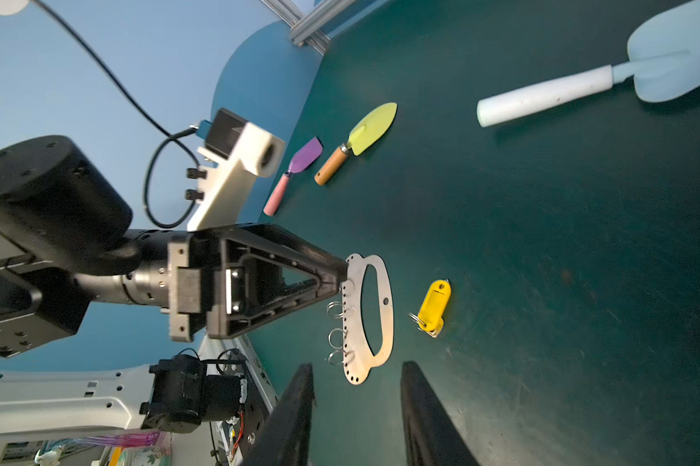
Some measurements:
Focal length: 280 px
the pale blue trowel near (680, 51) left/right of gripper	right
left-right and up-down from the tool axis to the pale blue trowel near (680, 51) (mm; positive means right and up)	234, 95
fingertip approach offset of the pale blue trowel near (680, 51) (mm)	161
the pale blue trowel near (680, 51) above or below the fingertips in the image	above
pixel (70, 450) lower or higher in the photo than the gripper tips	lower
